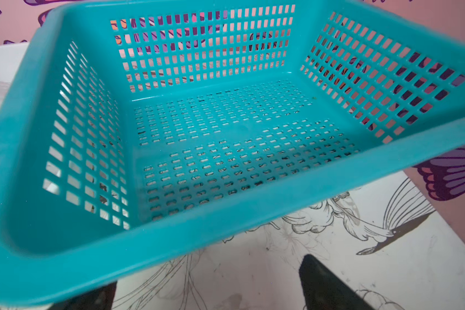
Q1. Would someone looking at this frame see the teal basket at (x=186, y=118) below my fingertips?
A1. no

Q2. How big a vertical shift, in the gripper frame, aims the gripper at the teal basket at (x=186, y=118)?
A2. up 2.6 centimetres

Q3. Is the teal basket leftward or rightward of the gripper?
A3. left

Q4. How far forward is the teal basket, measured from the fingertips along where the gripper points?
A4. roughly 18.3 centimetres

